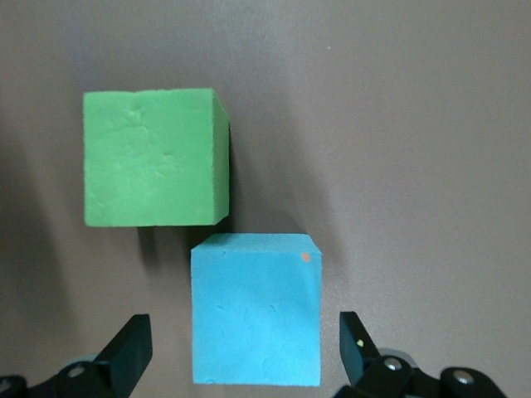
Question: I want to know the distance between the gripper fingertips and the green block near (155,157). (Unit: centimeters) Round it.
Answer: Looks like 9 cm.

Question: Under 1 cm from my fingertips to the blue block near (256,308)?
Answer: no

